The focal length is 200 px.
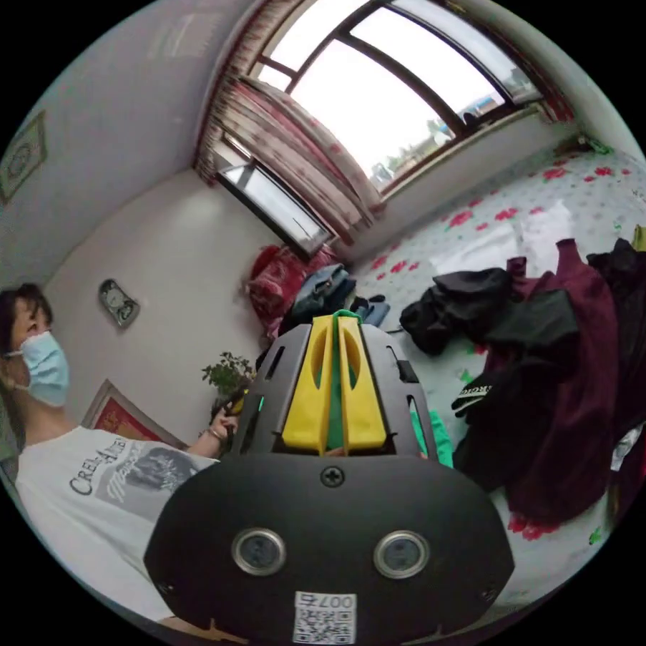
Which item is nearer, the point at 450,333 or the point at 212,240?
the point at 450,333

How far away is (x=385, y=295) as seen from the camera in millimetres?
1416

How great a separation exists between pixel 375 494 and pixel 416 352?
871 mm

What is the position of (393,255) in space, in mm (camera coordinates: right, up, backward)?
(700, 679, -1896)

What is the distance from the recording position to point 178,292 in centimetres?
209.8

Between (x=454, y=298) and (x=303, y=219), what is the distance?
247.6cm

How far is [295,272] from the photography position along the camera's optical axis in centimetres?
237.4

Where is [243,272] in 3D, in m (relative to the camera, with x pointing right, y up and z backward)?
(-1.059, 0.674, -2.542)

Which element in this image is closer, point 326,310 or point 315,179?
point 326,310

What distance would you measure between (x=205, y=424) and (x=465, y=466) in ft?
8.096

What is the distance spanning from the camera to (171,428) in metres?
1.776

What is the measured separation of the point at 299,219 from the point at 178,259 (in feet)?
5.590

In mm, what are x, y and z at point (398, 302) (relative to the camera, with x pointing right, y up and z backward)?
(475, 131, -1231)

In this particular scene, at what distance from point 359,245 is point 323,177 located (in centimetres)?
96.3

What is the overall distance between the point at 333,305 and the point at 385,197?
5.559 feet

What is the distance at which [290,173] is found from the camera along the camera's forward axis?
204.1 centimetres

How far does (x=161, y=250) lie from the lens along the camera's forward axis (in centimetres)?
202.9

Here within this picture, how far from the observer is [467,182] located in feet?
4.731

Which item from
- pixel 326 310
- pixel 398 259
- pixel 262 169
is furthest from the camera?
pixel 262 169

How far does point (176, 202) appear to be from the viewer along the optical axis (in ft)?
7.183

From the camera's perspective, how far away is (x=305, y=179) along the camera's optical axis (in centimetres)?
207.7

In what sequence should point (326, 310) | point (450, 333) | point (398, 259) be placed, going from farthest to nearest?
point (398, 259) > point (326, 310) > point (450, 333)
